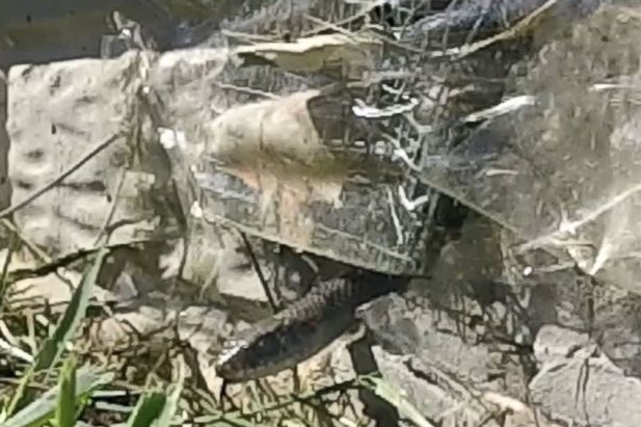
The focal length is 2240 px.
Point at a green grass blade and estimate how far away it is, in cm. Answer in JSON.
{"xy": [59, 331], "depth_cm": 89.3}
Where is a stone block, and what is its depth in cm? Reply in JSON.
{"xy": [65, 138], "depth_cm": 115.2}
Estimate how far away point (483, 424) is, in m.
0.832
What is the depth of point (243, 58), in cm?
93.1
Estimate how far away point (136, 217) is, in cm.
106.3
